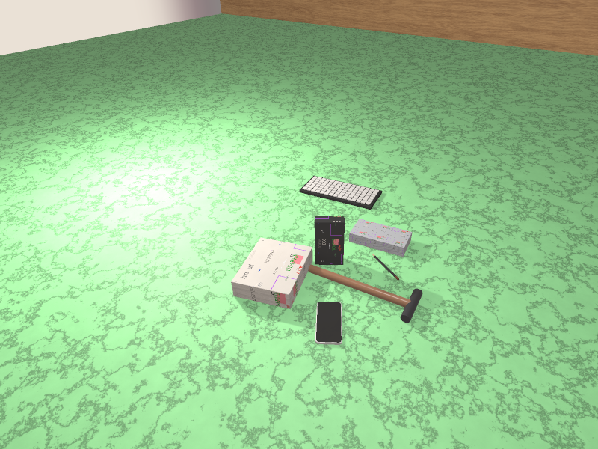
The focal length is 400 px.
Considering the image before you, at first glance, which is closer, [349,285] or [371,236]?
[349,285]

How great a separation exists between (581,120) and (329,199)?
152.3cm

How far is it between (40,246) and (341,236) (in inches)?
41.09

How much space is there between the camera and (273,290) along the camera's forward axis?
1.090 meters

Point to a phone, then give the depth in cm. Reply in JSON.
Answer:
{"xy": [329, 323], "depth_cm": 105.4}

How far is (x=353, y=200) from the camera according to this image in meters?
1.520

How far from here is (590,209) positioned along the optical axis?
144.0 centimetres

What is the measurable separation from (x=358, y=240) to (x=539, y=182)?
33.37 inches

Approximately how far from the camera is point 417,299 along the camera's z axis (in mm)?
1090

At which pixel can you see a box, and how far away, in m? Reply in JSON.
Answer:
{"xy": [273, 272], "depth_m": 1.148}

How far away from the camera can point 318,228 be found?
1.173m

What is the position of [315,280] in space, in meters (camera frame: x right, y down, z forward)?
(0.048, 0.169, 1.197)

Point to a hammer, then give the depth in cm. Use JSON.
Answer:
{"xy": [374, 291], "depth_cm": 112.2}

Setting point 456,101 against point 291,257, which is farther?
point 456,101

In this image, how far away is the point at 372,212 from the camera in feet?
4.842

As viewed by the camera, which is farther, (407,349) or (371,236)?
(371,236)

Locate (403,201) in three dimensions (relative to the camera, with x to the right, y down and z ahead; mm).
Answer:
(398, -87, 1529)

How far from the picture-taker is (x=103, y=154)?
6.497 feet

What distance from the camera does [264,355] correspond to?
990 millimetres

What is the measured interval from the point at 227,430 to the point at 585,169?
1715mm
